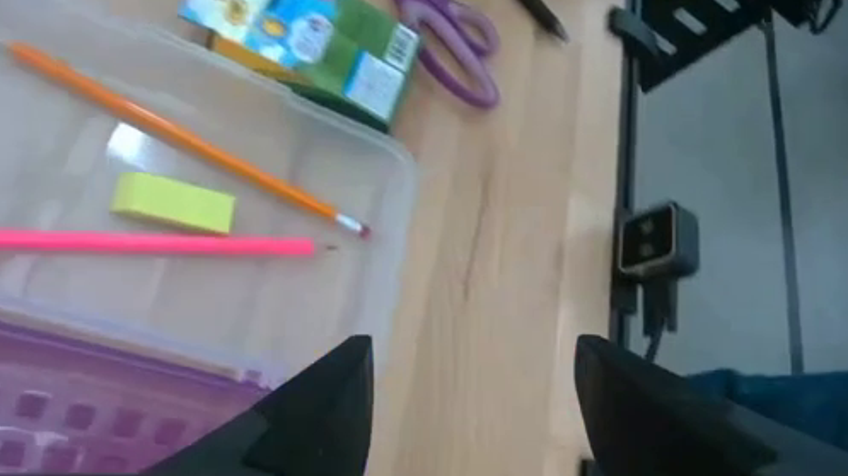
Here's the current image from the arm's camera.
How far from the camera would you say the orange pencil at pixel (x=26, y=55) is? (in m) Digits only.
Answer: 0.238
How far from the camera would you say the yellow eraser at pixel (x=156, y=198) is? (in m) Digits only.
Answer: 0.244
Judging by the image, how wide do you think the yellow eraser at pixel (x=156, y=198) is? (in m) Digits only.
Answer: 0.021
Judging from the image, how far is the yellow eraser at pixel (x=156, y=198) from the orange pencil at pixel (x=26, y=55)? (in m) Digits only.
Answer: 0.083
